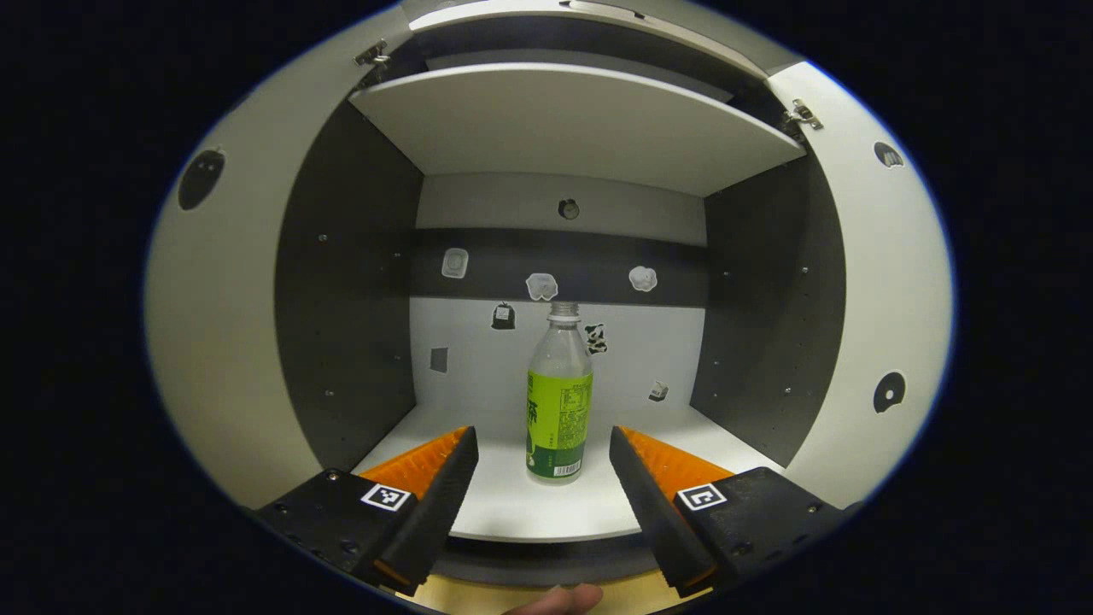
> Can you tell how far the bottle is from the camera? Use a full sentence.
Along the camera's viewing axis, the bottle is 223 mm out.
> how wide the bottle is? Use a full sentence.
A grasp on the bottle requires a jaw opening of about 56 mm.
